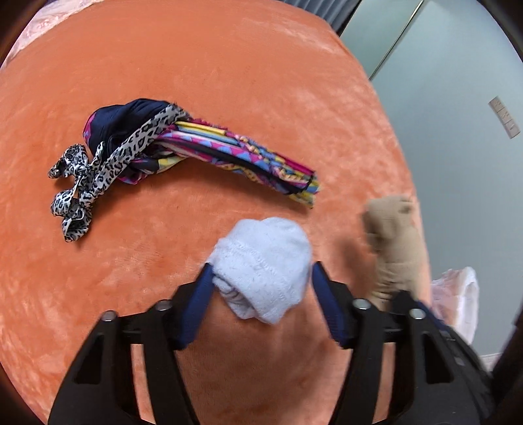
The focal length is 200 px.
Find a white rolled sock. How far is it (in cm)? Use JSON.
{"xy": [261, 271], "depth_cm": 10.5}
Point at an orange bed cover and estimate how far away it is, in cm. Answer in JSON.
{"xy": [229, 65], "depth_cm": 22.4}
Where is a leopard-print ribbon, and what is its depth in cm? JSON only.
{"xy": [129, 150], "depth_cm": 10.8}
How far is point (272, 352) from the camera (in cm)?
12.1
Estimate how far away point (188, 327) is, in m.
0.07
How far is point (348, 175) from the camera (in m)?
0.21
